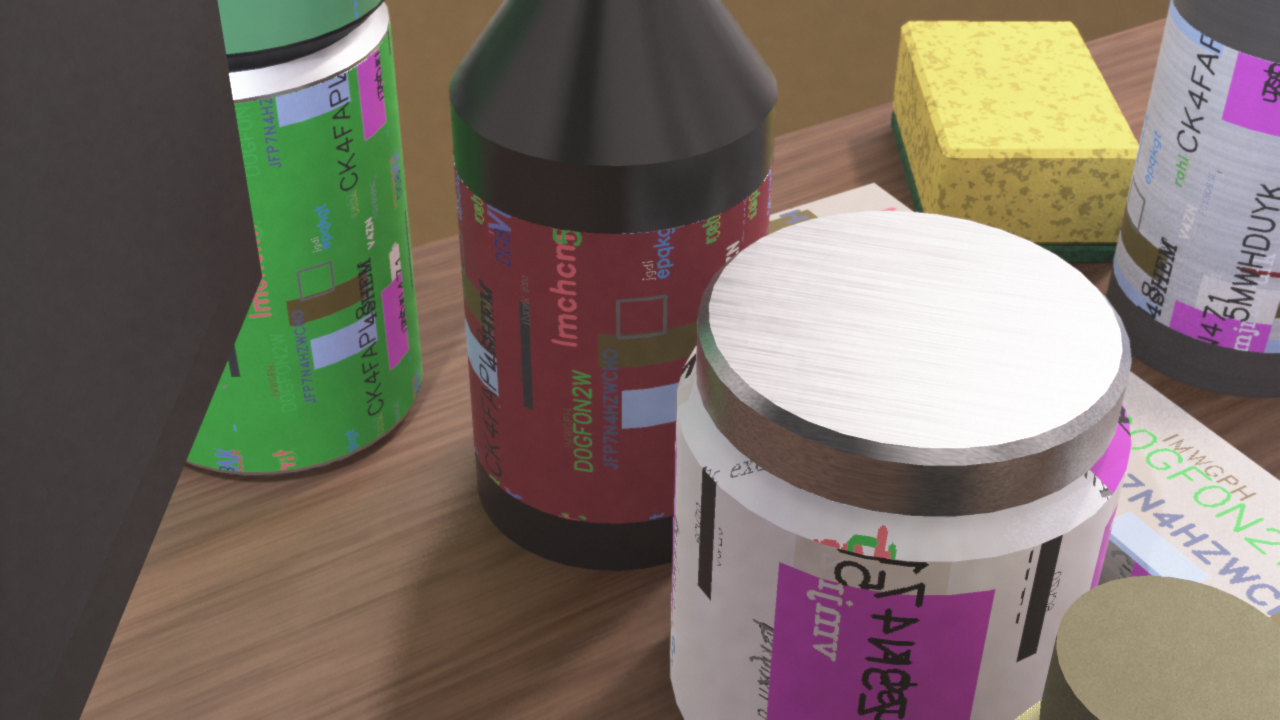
What is the distance between the camera and the surface at (1119,124)?
A. 0.81 m
B. 0.47 m
B
Can you measure the sponge at (1013,133) to the jar at (890,472)?
A. 0.10 m
B. 0.23 m
C. 0.15 m
D. 0.06 m
B
Which one is deeper in the image, the sponge at (1013,133) or the surface at (658,67)?
A. the sponge at (1013,133)
B. the surface at (658,67)
A
What's the as-the-crow-flies distance from the surface at (1273,348) to the surface at (981,366)?
A. 0.18 m
B. 0.05 m
C. 0.09 m
D. 0.03 m
A
The surface at (1273,348) further away than the jar at (890,472)?
A. No
B. Yes
B
what's the real distance the surface at (326,471) to the surface at (1119,124)
A. 0.25 m
B. 0.42 m
C. 0.69 m
D. 1.15 m
A
Find the distance between the surface at (561,430) and the camera.
A. 0.04 m
B. 0.16 m
C. 0.35 m
D. 0.08 m
C
Which object lies further away from the lens, the surface at (981,366) or the surface at (326,471)?
A. the surface at (981,366)
B. the surface at (326,471)
B
